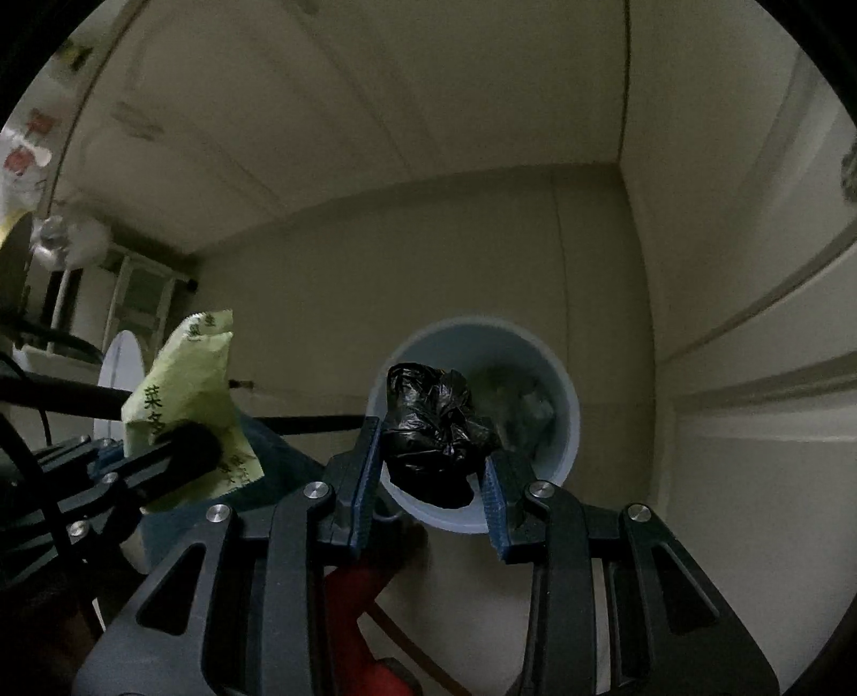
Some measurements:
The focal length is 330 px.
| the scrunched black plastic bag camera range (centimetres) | 11 |
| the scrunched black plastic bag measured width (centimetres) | 4 |
